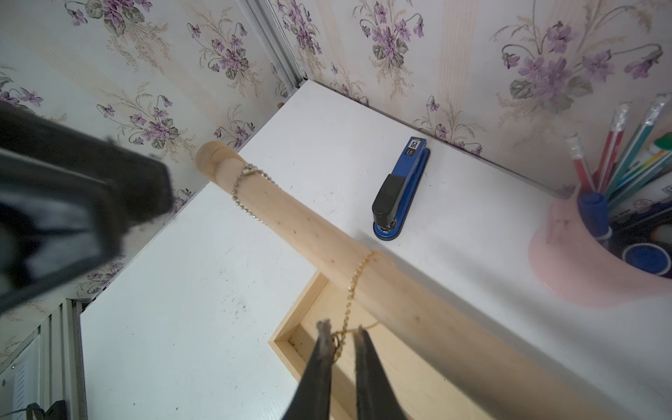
Sideways adjustment for the blue stapler? (Unit: inches) Round it. Use a full sentence. -> The left/right gap between the gripper fingers and the blue stapler measures 3 inches right.
Compute the lateral displacement of the pen cup from the center of the fingertips. (Unit: inches) Round it. Use a full sentence. -> I need to move sideways to line up with the pen cup, and the move is 8 inches right.
By how much should the gripper move forward to bring its tips level with the pen cup? (Unit: inches) Round it. Use a full sentence. -> The forward distance from the fingertips along the gripper's axis to the pen cup is 4 inches.
